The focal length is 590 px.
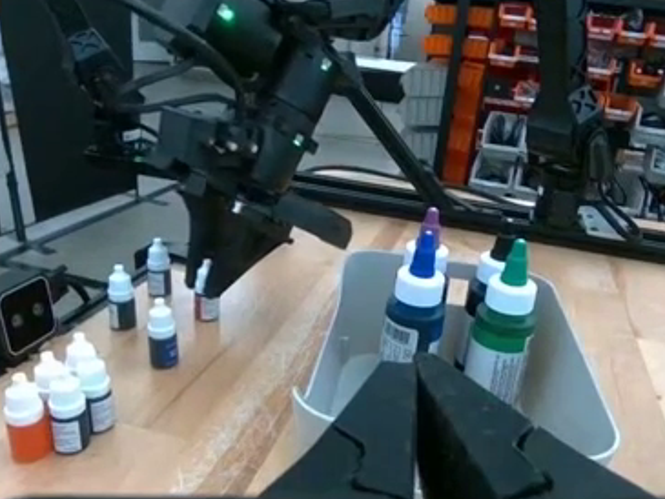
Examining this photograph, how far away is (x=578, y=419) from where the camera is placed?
271mm

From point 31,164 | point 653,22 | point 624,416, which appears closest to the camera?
point 624,416

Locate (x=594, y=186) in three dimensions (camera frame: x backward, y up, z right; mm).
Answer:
(-672, 72, 303)

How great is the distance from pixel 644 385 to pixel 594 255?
27.2 centimetres

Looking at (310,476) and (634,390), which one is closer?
(310,476)

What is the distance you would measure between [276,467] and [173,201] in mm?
2998

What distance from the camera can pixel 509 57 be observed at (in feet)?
6.995

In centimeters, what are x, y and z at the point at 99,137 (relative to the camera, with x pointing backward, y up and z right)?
(-82.0, 15.2, -31.7)

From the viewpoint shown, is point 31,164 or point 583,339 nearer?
point 583,339

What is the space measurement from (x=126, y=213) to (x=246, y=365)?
8.878 ft

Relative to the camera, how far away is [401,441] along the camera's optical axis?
0.229ft

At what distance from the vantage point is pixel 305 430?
24.0 cm

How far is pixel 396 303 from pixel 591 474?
0.911 feet

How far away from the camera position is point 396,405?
0.264 feet

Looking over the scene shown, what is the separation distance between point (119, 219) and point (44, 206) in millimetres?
321

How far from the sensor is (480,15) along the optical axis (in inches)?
91.01

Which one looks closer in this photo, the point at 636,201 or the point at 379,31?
the point at 379,31

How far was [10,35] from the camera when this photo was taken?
2.387 meters

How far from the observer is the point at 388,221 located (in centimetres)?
71.8

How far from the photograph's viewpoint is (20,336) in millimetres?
386

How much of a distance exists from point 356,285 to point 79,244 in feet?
7.845

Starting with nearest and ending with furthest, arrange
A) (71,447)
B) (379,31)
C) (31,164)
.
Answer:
(71,447) < (379,31) < (31,164)

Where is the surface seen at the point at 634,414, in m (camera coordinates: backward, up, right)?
(-0.387, -0.112, 0.205)
